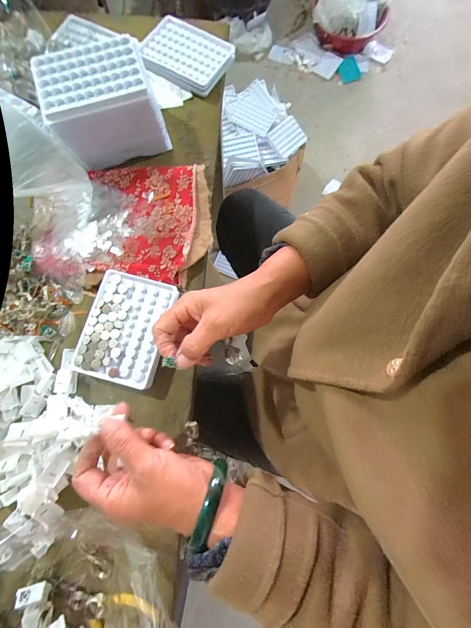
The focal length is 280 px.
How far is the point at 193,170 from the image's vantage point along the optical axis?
386 millimetres

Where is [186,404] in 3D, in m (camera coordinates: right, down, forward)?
(-0.061, 0.113, 0.343)

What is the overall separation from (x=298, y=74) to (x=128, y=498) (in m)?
1.786

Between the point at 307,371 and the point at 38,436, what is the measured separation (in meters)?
0.293

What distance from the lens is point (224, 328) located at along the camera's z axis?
0.836 feet

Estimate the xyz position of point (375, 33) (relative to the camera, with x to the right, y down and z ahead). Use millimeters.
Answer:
(643, -1293, 1270)

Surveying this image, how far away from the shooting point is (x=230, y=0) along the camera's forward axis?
1.277 metres

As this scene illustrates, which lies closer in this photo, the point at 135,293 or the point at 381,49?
the point at 135,293

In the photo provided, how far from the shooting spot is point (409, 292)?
0.190m

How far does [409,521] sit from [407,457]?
0.034 metres

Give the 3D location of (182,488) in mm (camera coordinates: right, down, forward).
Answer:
(-42, 140, 220)

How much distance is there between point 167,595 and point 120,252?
396mm

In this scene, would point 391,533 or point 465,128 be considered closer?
point 391,533

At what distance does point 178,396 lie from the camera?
0.345 meters

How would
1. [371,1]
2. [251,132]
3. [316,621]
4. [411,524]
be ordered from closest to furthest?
[411,524] → [316,621] → [251,132] → [371,1]

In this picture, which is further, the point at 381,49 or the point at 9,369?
the point at 381,49

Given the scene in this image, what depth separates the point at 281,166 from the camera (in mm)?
896

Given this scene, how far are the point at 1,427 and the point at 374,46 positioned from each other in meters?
1.955

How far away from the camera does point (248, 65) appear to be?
4.436 feet

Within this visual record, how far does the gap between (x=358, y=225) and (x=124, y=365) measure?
30.3 cm

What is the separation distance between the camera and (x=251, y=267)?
0.591m

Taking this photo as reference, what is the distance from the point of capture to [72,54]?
326 mm

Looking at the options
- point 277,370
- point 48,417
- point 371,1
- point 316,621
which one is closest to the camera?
point 316,621
